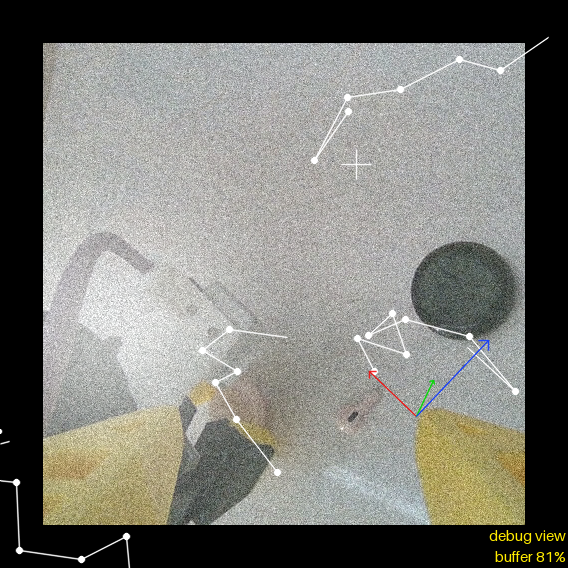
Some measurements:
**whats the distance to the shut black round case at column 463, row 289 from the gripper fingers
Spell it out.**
Thirteen centimetres

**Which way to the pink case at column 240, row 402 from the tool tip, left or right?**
Left

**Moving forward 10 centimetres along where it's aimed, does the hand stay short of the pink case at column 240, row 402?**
Yes

